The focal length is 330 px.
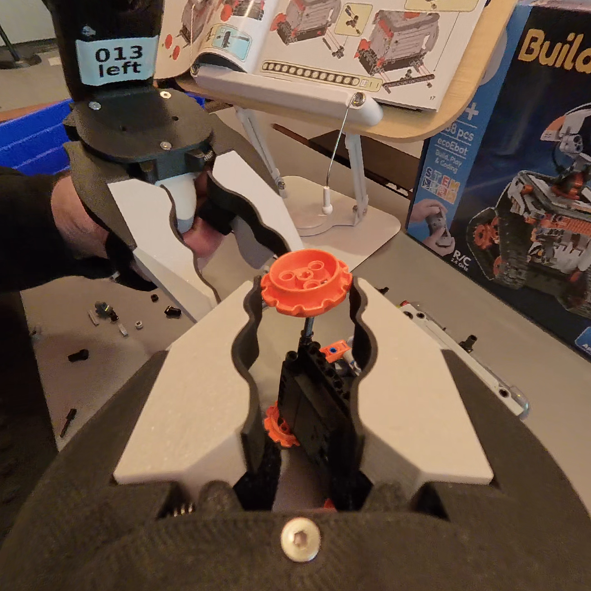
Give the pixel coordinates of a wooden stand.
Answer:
[320, 124]

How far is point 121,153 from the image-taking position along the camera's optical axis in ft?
0.587

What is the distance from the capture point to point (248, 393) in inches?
3.07

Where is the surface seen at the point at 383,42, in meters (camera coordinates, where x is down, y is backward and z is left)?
(-0.205, -0.279, -0.073)

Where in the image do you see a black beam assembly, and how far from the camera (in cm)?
[316,391], 17.8 cm

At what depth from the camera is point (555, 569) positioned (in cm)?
4.6

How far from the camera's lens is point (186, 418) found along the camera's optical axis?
0.072 m

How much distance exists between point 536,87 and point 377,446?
31.5 cm

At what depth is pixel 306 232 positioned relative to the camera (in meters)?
0.441

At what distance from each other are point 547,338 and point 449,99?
0.235 meters

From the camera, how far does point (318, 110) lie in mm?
302

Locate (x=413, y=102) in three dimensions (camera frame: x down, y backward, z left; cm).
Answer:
(-14.9, -26.2, -9.3)

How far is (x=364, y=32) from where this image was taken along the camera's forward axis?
0.939 ft

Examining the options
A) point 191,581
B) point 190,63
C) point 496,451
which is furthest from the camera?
point 190,63

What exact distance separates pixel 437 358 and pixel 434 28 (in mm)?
289

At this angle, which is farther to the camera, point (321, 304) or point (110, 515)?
point (321, 304)

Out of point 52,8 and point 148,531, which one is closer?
point 148,531

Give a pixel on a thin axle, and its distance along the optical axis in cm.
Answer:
(309, 327), 17.7 cm

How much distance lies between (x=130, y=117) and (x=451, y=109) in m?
0.227

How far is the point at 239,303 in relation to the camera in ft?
0.370
